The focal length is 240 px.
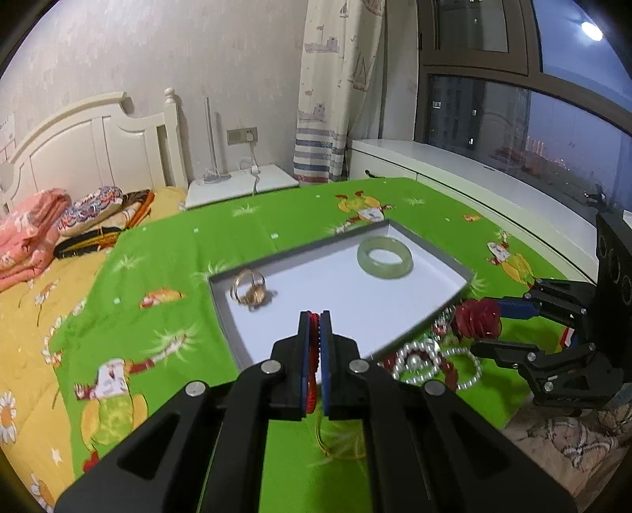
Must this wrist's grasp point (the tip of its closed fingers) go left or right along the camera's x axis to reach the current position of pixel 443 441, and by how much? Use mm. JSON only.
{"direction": "right", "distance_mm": 33}

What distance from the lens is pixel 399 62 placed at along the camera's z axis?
80.2 centimetres

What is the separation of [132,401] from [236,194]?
936 mm

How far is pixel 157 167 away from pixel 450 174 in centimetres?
134.5

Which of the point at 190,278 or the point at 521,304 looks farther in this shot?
the point at 190,278

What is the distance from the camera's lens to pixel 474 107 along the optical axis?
732mm

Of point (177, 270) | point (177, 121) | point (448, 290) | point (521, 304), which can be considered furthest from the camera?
point (177, 121)

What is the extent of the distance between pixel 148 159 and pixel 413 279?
1366 millimetres

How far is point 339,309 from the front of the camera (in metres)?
0.266

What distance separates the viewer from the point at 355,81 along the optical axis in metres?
0.765

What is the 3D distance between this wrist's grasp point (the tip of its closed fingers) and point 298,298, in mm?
151

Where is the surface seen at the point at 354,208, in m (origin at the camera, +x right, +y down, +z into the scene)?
(0.079, -0.104, 0.484)

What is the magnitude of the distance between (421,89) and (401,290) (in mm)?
1149

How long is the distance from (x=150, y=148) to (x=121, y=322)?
1181mm

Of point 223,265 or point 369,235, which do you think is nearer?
point 223,265

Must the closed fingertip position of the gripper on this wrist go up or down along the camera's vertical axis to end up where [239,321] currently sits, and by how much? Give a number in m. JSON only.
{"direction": "down", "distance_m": 0.032}

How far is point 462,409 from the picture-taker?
0.052m

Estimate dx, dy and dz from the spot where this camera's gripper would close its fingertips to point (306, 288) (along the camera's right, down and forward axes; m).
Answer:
(-0.010, 0.000, 0.163)

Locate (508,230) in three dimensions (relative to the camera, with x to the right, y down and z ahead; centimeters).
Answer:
(44.7, -6.8, 42.8)

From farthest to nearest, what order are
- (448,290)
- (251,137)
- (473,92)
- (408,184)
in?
(251,137), (473,92), (408,184), (448,290)

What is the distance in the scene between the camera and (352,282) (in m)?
0.302

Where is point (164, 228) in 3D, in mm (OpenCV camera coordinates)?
(-312, -65, 432)

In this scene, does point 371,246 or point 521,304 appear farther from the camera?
point 371,246

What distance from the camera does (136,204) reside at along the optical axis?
882 mm

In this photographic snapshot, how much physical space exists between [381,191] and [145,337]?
0.565 metres

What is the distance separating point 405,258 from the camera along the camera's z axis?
0.311 metres

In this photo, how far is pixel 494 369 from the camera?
0.188 meters
